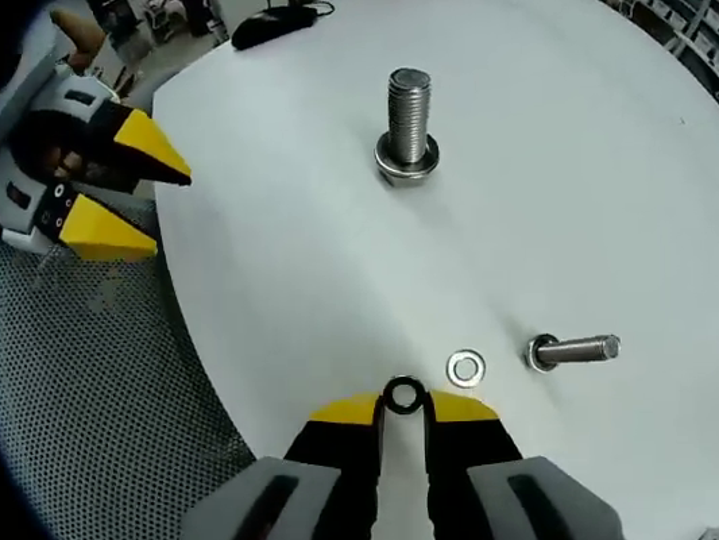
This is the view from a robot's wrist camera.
Depth check: which is nearer the camera, the spot at pixel <274, 450> or the spot at pixel <501, 58>? Tell me briefly.
The closer one is the spot at pixel <274, 450>.

whats closer to the camera the spot at pixel <262, 363> or the spot at pixel <440, 132>
Tell me briefly.
The spot at pixel <262, 363> is nearer.

What distance is the spot at pixel <534, 180> from the camera at? Tell me briefly.
Somewhere near 15.3 cm.

